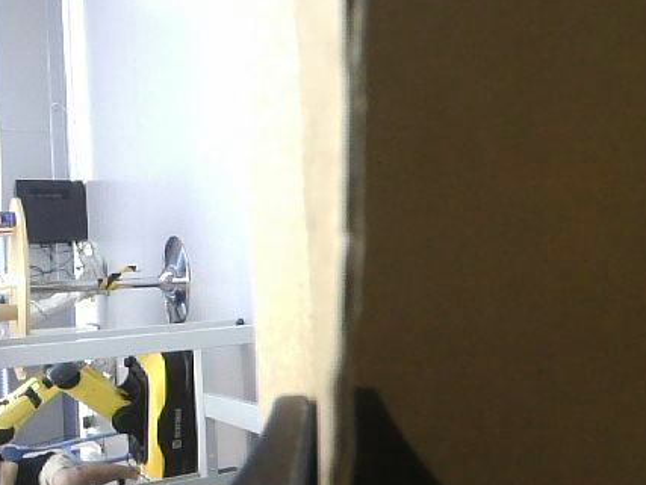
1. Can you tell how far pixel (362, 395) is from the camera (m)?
0.112 m
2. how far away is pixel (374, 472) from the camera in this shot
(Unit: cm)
8.9 cm
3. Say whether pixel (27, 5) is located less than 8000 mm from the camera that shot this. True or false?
true
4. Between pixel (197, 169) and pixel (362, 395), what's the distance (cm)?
248.2 cm
